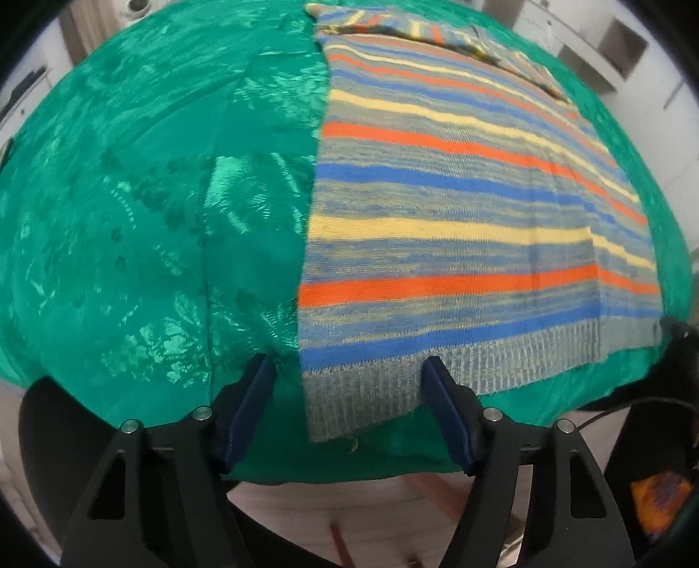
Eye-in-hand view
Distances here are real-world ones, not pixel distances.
Distance between the point at (x=412, y=344) and the point at (x=171, y=116) please
Tell me briefly.
Answer: That's roughly 19.1 cm.
distance from camera to the point at (x=447, y=190)? Tell me briefly.
Answer: Depth: 12.0 cm.
Where in the image do you see the striped knit sweater, and how far from the camera (in centimetres)? It may not be in the frame, in which case answer 'NOT_FOUND'.
Answer: (x=459, y=210), 11.8 cm
Point to the green shiny tablecloth, then give the depth in centimetres. It may not be in the frame, in which case answer 'NOT_FOUND'.
Answer: (x=131, y=197), 10.2 cm
